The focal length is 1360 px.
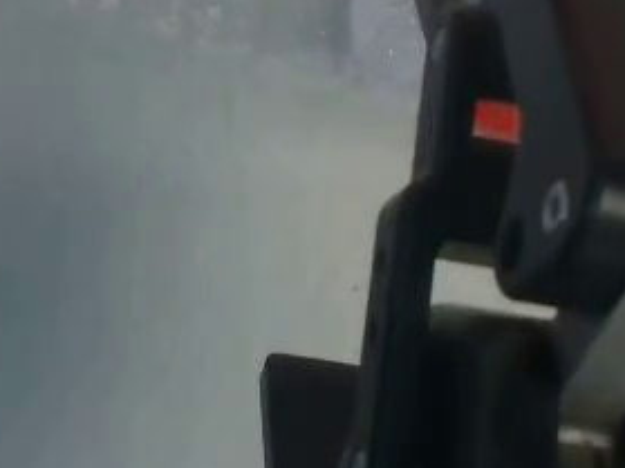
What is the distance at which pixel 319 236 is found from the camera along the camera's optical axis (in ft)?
1.227

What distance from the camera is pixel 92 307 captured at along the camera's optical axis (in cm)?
37.6

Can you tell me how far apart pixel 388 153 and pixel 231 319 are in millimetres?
67

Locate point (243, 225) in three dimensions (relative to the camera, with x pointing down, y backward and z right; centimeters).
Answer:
(-0.2, -36.7, -1.9)

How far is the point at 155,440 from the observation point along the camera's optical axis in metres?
0.413

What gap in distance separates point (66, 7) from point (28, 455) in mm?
152

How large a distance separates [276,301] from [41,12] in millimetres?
110

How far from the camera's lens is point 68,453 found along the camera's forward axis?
16.14 inches

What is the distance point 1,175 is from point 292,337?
3.92 inches

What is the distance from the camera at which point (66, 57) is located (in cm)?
32.8

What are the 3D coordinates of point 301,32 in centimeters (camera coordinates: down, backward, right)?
(-3.9, -27.3, -0.2)

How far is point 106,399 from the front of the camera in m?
0.399

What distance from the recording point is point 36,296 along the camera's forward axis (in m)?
0.370

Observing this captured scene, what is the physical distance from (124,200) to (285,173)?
4.3 centimetres

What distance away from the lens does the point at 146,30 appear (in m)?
0.327

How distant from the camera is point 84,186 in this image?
1.152 feet

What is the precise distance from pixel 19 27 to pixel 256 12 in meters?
0.079

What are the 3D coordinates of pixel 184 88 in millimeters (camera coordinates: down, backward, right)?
(-36, -338, -31)
